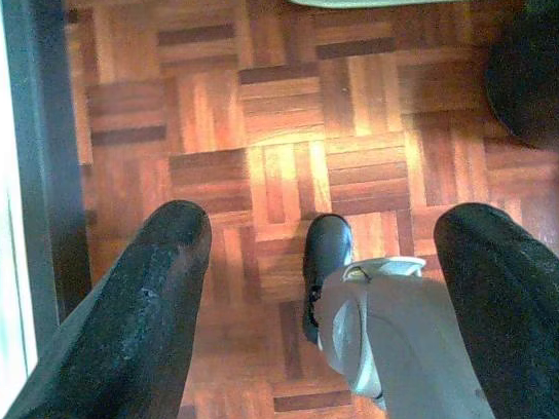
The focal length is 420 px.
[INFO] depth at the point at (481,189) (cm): 63.4
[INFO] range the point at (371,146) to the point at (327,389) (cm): 38.3
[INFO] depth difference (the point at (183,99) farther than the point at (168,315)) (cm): 58.3
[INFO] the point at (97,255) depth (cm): 66.2
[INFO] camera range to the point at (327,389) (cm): 64.6
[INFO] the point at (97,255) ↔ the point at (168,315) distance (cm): 65.4
